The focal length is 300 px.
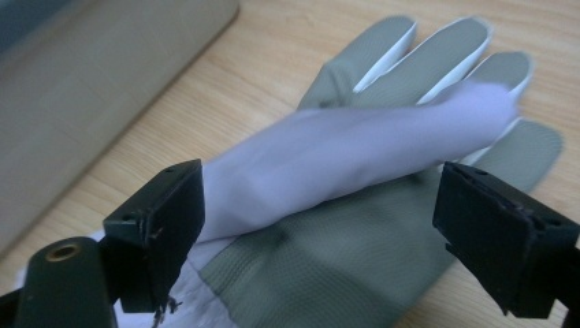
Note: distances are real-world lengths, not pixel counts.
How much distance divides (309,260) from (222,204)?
0.043 meters

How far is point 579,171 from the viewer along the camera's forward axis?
142 millimetres

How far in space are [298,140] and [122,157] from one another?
0.396 feet

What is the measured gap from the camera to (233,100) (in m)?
0.185

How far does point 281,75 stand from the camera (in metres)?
0.189

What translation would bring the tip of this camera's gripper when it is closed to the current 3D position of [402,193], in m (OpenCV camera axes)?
(0.040, 0.006, 0.015)

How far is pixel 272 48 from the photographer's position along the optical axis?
0.657 ft

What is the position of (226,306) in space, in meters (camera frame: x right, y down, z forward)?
(-0.024, 0.054, 0.111)

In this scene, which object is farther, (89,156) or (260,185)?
(89,156)

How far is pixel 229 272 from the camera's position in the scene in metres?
0.115

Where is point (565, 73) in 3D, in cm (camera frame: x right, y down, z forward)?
(15.5, -5.1, 16.6)

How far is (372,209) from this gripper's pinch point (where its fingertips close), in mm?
30

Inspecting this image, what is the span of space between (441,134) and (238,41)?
0.509ft

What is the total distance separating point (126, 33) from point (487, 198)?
168mm

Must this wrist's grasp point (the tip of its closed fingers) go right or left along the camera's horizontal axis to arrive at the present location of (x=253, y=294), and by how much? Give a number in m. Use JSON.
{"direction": "left", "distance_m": 0.022}

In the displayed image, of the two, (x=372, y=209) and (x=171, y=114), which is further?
(x=171, y=114)

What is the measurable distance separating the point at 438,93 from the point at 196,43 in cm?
14.8

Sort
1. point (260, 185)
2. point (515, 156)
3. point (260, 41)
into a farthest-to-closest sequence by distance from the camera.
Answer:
point (260, 41) → point (515, 156) → point (260, 185)

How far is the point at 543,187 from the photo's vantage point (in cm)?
14.0

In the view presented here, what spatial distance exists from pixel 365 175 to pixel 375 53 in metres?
0.086

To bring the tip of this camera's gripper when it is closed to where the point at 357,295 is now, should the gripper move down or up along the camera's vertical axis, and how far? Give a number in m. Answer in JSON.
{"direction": "down", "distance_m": 0.046}

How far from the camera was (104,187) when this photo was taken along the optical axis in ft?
0.550

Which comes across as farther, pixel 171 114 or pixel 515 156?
pixel 171 114

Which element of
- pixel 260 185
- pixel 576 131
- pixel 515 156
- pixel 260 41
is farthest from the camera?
pixel 260 41

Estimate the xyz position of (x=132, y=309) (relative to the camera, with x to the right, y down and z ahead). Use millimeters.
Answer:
(-35, 33, 67)

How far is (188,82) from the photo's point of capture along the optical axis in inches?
7.69

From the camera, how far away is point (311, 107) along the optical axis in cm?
15.5
